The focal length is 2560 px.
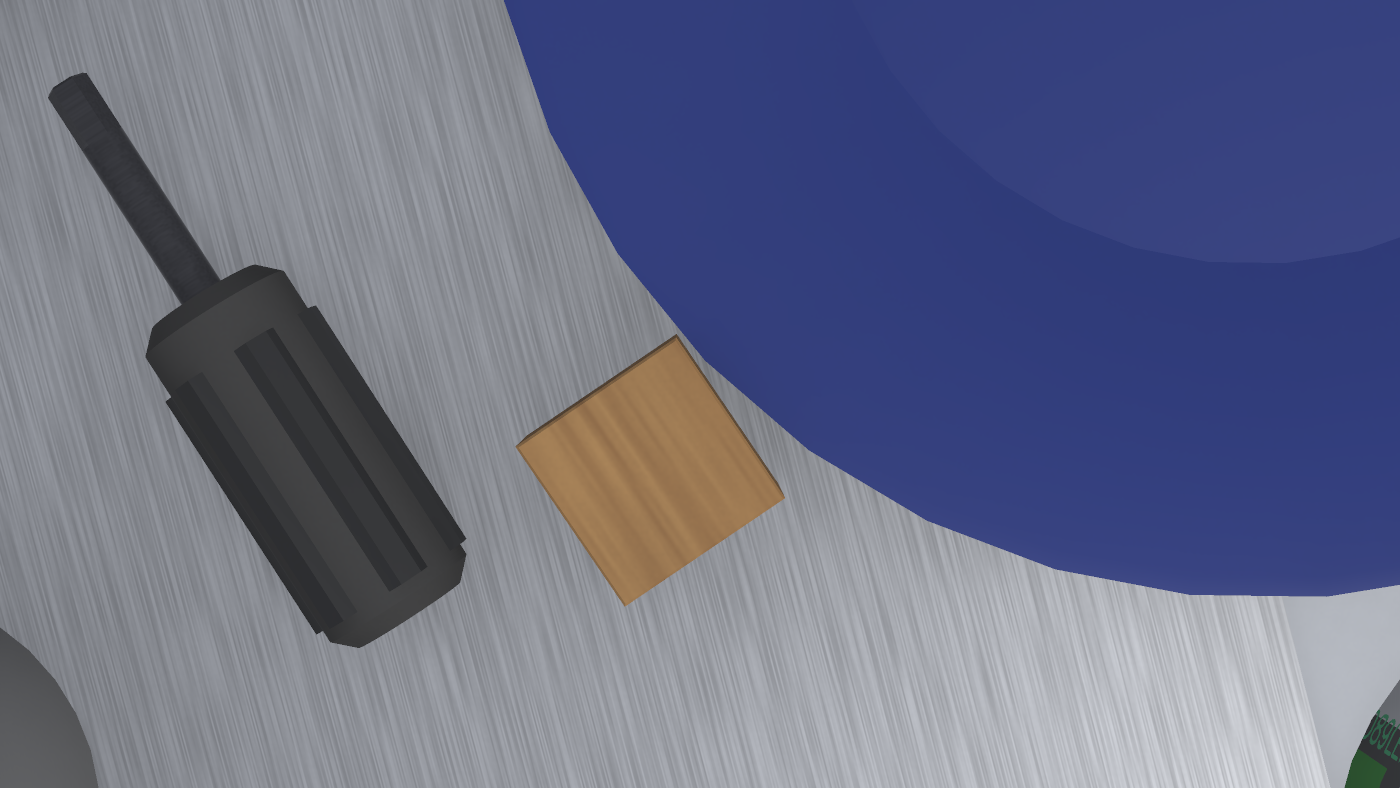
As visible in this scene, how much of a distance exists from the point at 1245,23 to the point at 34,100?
0.186m

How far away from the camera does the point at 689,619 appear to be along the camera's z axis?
39.8 centimetres

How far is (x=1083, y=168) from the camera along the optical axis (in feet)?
1.285

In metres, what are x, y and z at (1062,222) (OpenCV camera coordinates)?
(0.055, -0.026, 0.392)

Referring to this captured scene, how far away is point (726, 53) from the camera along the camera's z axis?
0.384 meters

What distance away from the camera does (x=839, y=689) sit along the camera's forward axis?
15.71 inches

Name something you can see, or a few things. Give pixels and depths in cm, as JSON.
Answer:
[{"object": "screwdriver", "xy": [280, 415], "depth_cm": 37.1}]

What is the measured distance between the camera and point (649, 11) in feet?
1.251

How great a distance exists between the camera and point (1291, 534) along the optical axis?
38.3 centimetres

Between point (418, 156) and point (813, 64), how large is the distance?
62 mm

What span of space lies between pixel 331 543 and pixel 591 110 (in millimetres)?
74

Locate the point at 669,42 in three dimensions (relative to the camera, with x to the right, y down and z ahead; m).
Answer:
(-0.005, -0.052, 0.382)

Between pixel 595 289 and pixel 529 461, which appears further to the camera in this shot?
pixel 595 289

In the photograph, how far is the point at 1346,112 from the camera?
39.2cm

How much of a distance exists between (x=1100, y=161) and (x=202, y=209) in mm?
138

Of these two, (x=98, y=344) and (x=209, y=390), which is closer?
(x=209, y=390)

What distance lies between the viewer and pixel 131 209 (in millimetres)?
379
